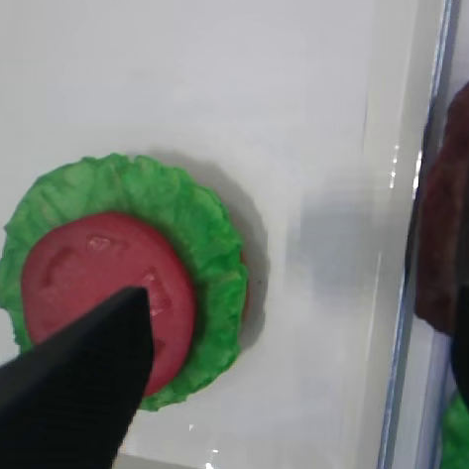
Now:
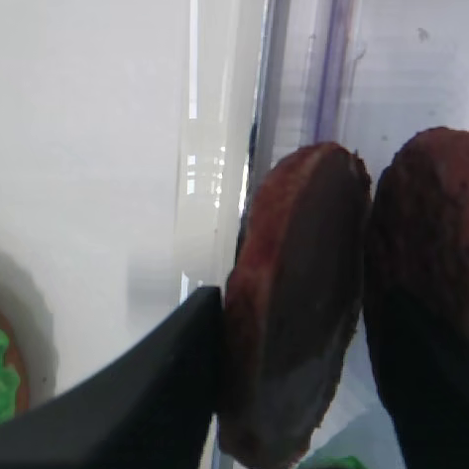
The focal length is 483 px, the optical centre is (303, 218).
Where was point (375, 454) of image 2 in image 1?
out of view
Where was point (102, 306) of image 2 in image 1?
[303, 226]
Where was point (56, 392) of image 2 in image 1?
[268, 291]
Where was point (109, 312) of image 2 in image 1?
[308, 231]
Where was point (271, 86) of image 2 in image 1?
[448, 36]
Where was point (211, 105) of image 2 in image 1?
[395, 56]
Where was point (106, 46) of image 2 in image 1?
[312, 13]
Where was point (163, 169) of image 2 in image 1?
[353, 112]
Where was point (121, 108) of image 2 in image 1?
[322, 64]
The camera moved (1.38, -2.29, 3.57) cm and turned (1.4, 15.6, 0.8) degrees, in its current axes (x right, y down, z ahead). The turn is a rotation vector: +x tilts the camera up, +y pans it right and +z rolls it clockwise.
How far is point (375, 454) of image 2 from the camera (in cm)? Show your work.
In image 1: out of view, so can't triangulate
Depth ≈ 20.6 cm
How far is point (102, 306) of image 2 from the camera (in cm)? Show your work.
In image 1: (303, 226)
Lens distortion: small
With the camera's turn undone = (303, 226) rotated by (-1.4, -15.6, -0.8) degrees = (168, 239)
Parallax in y = 239 − 306 = -67 px
Pixels from centre = 239 − 218 = 21 px
Depth = (focal length × move down − pixels from centre × move ahead) ÷ parallax = (483 × (-2.29) − 21 × 3.57) ÷ (-67) = (-1106.07 − 74.97) ÷ (-67) = -1181.04 ÷ (-67) = 17.6 cm
